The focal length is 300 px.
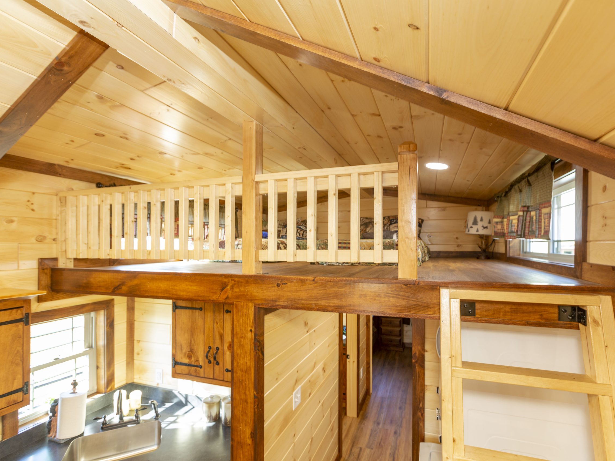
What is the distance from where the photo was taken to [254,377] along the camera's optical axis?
1630 mm

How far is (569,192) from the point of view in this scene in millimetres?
1986

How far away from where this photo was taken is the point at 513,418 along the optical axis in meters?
1.67

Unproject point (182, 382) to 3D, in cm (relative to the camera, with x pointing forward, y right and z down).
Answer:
(318, -127, 156)

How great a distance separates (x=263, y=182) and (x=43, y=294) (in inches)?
73.2

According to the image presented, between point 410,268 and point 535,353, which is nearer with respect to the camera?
point 410,268

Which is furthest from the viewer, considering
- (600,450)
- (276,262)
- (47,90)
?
(276,262)

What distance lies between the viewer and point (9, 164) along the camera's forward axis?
2186mm

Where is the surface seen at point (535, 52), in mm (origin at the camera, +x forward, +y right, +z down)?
(618, 481, -376)

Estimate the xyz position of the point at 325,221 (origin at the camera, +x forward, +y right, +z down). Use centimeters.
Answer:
(495, 31, -15)

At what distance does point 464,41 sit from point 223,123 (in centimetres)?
169

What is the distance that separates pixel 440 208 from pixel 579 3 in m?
4.05

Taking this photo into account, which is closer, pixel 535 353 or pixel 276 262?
pixel 535 353

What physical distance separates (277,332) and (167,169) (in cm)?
197

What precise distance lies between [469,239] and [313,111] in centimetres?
324

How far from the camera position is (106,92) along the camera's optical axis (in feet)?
5.55

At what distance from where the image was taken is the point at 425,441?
2505 millimetres

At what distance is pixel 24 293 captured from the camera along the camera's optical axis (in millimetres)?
2006

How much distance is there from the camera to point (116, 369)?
125 inches

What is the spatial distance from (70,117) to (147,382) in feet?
8.84

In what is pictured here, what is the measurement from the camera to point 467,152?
222 cm

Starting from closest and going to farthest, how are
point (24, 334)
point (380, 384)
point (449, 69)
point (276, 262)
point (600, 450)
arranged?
point (449, 69) < point (600, 450) < point (24, 334) < point (276, 262) < point (380, 384)

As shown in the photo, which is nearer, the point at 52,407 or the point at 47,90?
the point at 47,90
